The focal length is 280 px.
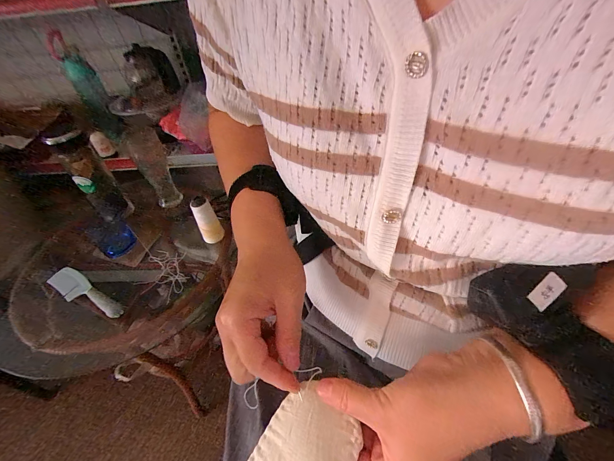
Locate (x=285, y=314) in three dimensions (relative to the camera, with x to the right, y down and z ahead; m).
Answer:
(-0.017, 0.066, 0.220)

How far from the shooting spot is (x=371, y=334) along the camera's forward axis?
10.65 inches

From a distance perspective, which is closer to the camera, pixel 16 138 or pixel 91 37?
pixel 16 138

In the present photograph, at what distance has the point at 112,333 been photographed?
25.46 inches

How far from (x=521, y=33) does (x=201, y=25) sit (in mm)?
241

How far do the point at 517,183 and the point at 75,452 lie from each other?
0.861m

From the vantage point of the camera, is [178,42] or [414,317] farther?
[178,42]

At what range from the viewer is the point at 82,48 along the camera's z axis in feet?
2.822

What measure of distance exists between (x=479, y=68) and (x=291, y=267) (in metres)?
0.177

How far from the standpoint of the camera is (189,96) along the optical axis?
834mm

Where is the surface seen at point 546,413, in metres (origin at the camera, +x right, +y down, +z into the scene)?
(0.131, 0.100, 0.154)

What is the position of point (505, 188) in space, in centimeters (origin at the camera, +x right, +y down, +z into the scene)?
(9.9, -2.1, 14.1)

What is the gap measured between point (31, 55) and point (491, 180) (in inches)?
54.70

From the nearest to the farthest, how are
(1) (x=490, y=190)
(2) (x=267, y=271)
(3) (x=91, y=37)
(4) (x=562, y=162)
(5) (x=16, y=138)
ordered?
(4) (x=562, y=162), (1) (x=490, y=190), (2) (x=267, y=271), (5) (x=16, y=138), (3) (x=91, y=37)

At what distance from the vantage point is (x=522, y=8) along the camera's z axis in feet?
0.387

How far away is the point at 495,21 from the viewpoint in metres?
0.124

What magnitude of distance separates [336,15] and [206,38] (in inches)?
5.90

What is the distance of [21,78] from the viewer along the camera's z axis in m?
0.831

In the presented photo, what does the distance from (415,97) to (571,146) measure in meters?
0.072

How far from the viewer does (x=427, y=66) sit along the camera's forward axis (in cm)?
14.0

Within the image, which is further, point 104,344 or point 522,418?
point 104,344

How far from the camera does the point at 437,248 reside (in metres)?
0.177

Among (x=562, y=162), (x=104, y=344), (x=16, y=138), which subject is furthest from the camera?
(x=16, y=138)
